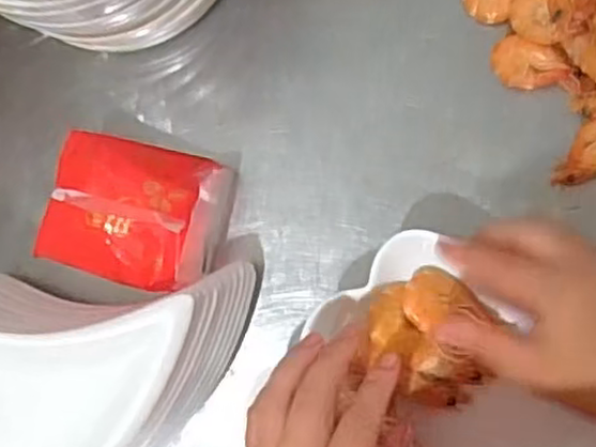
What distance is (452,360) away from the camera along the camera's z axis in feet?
1.474

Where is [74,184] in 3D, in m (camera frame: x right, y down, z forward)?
(-0.151, -0.027, 0.517)

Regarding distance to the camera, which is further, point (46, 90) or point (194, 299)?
point (46, 90)

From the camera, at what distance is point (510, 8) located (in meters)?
0.510

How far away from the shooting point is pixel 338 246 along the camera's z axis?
53.8 centimetres

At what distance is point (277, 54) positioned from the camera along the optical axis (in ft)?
1.828

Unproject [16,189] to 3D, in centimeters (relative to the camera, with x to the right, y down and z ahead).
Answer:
(-21.6, -2.6, 59.3)

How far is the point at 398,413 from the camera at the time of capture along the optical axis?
46.1cm

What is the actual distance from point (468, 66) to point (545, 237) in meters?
0.188

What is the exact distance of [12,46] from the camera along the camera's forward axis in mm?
605

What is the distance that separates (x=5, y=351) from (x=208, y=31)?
0.267 meters

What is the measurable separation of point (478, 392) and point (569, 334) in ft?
0.347

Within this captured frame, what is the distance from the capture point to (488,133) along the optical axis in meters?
0.520

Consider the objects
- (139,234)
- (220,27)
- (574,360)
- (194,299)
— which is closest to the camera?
(574,360)

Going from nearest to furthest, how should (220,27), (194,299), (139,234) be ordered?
(194,299) < (139,234) < (220,27)

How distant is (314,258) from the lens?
0.542m

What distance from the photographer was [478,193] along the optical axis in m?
0.522

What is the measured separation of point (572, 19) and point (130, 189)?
311 millimetres

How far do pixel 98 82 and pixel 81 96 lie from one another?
18 millimetres

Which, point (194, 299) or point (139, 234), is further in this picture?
point (139, 234)

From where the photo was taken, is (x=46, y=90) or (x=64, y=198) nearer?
(x=64, y=198)

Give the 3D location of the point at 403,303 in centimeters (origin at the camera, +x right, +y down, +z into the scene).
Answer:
(6.4, 4.8, 45.0)

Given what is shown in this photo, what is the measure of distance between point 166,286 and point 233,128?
5.08 inches
